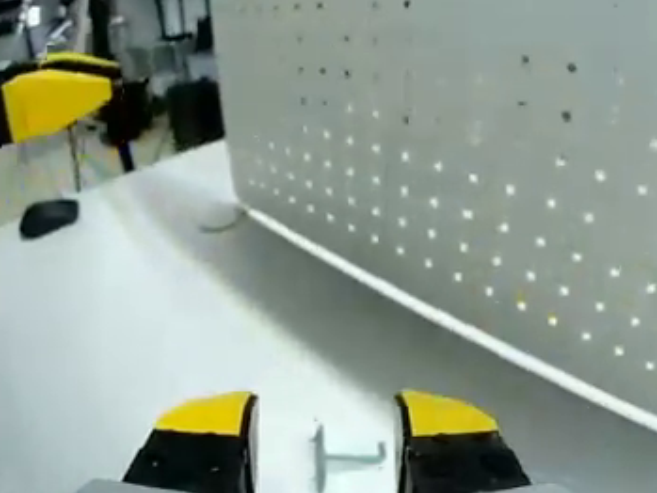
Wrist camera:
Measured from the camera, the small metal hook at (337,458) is 21.1 centimetres away.
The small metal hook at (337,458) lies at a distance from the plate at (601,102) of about 23.8 centimetres.
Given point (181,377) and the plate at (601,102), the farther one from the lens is point (181,377).
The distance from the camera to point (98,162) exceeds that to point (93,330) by 241.2 centimetres.
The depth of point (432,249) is 27.9 centimetres.
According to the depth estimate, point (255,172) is 41.1 centimetres from the camera.
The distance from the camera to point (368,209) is 30.9 centimetres.
